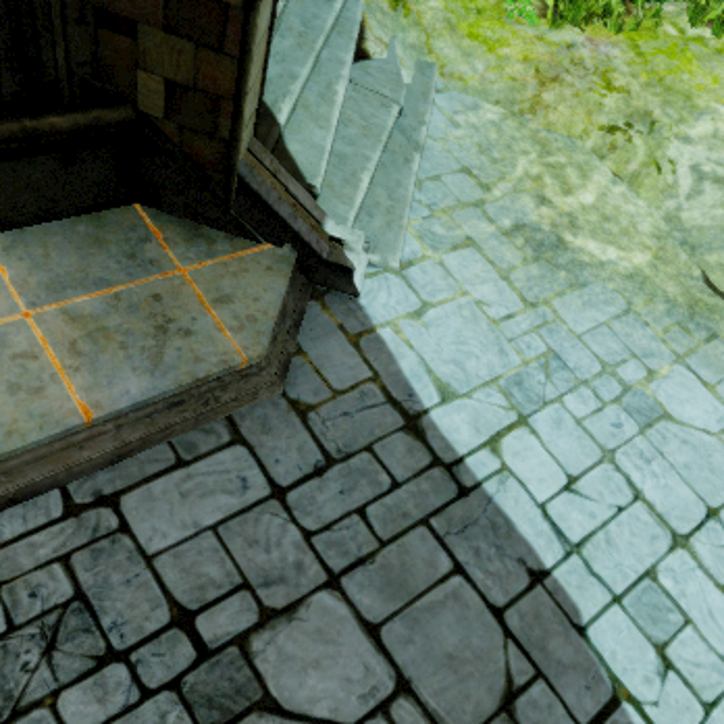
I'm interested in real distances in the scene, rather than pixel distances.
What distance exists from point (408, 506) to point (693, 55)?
836 cm

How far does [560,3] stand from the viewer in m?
9.58

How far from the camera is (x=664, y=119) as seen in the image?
8781mm

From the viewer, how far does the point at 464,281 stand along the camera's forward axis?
642 centimetres

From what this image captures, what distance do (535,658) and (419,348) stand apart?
2637mm

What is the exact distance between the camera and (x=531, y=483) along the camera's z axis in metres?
5.20

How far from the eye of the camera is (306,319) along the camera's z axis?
5.62 m

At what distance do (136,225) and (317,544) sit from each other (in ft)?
9.32

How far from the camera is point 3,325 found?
14.8 ft

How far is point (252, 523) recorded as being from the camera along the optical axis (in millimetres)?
4432

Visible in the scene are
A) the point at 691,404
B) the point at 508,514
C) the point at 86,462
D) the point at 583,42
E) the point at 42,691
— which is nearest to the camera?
the point at 42,691

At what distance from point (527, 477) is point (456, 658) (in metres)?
1.60

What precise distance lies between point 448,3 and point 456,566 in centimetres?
753

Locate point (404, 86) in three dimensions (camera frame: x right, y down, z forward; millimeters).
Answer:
(517, -3141, 7846)

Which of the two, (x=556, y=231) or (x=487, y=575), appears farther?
(x=556, y=231)

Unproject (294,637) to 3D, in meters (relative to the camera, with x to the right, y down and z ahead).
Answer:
(-0.41, 1.71, 4.05)

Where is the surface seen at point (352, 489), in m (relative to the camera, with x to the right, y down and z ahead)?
(-0.06, 0.94, 4.77)

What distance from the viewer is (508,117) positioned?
8.46 m

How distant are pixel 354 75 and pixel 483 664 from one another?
6.26m

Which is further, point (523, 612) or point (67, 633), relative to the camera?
point (523, 612)

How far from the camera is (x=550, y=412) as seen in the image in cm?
571

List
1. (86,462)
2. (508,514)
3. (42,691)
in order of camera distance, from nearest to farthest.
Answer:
(42,691) → (86,462) → (508,514)

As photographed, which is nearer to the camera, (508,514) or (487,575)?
(487,575)
